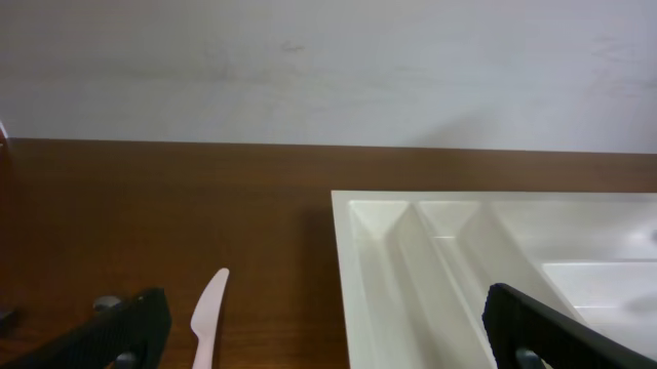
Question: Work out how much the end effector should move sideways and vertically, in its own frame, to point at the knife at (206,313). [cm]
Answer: left 10.5; down 15.1

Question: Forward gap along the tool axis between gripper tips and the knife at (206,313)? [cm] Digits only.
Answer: 13.5

